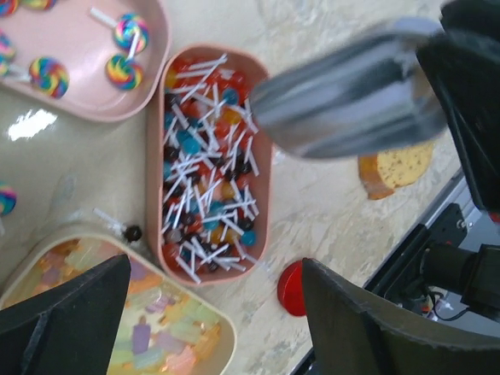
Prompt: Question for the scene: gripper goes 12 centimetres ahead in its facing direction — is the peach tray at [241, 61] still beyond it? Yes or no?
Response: yes

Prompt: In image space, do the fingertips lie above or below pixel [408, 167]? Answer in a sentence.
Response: In the image, the fingertips are below pixel [408, 167].

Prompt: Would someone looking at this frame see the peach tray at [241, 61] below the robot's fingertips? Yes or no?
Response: No.

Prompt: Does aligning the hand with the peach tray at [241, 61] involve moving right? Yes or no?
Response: yes

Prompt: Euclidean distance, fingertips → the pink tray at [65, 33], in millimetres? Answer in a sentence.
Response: Measured at the fingertips, my distance to the pink tray at [65, 33] is 201 millimetres.

